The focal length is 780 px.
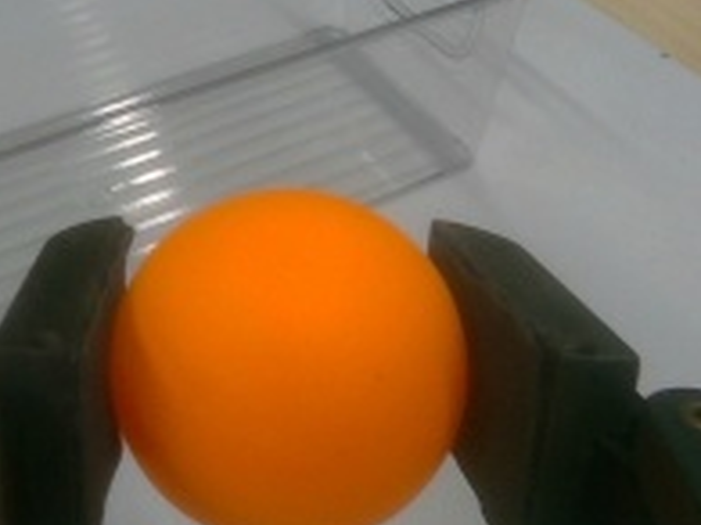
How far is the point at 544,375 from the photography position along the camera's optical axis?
0.226 ft

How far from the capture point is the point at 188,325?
6.9 centimetres

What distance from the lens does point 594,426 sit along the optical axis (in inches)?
2.84

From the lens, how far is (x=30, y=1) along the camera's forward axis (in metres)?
0.239

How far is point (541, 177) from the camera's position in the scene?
286 mm

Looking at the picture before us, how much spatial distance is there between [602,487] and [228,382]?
3.5 cm

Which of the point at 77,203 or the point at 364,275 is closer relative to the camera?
the point at 364,275

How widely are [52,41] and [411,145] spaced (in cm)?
12.7

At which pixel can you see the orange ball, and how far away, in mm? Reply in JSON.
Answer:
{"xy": [289, 364], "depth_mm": 68}

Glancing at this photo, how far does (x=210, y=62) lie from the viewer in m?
0.304

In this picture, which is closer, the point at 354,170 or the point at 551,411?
the point at 551,411

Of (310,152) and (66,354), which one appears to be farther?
(310,152)

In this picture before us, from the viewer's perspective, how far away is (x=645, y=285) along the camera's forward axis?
10.26 inches

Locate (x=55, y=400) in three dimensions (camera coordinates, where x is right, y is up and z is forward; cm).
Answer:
(-2.3, -1.1, 5.9)

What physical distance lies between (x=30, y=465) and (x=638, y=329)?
0.219m

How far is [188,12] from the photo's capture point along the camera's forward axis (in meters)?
0.281

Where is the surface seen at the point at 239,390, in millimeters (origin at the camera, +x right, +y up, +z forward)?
(-10, -11, 68)

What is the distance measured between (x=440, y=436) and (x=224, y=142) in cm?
14.7
